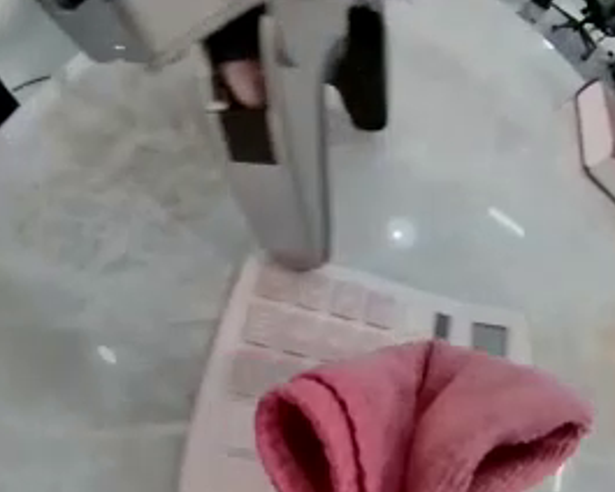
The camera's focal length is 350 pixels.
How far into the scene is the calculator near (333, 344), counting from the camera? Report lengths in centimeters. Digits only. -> 15.4
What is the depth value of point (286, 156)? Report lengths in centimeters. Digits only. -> 11.8
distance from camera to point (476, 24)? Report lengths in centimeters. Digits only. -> 35.2
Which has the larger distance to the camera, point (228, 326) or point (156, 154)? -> point (156, 154)
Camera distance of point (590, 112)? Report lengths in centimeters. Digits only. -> 33.7
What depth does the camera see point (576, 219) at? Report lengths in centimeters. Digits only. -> 27.9
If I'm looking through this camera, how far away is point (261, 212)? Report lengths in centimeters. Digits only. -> 13.7
